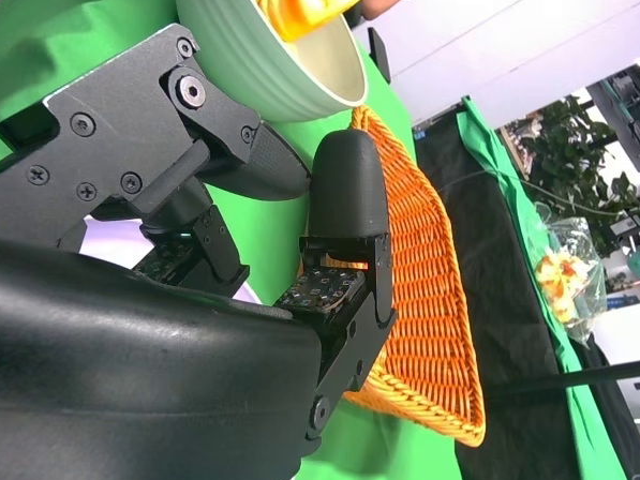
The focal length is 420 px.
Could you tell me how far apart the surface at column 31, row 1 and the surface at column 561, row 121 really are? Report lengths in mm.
approx. 5247 millimetres
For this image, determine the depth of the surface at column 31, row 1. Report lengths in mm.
approx. 267 millimetres
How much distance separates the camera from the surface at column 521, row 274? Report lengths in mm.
approx. 898 millimetres
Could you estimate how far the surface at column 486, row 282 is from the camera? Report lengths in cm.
approx. 93.5 centimetres
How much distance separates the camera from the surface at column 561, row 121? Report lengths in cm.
approx. 451.0 centimetres
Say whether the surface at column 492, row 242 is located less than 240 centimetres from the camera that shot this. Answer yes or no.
yes
